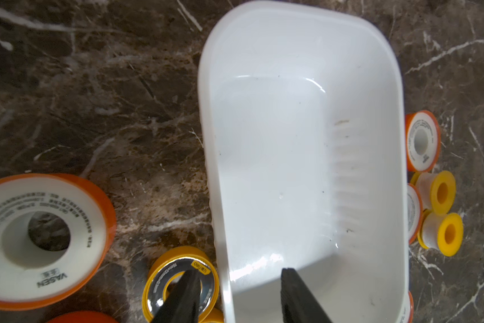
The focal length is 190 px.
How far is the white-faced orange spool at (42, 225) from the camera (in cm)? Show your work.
Physical span ≈ 7.2 cm
Edge pixels: (42, 174), (42, 306)
Apparent span = 306 − 174 = 132 px
Depth = focal length × physical span ÷ apparent span = 190 × 7.2 ÷ 132 = 10.4 cm
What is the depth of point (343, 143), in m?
0.195
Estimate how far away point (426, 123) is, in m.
0.242
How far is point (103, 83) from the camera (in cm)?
13.6
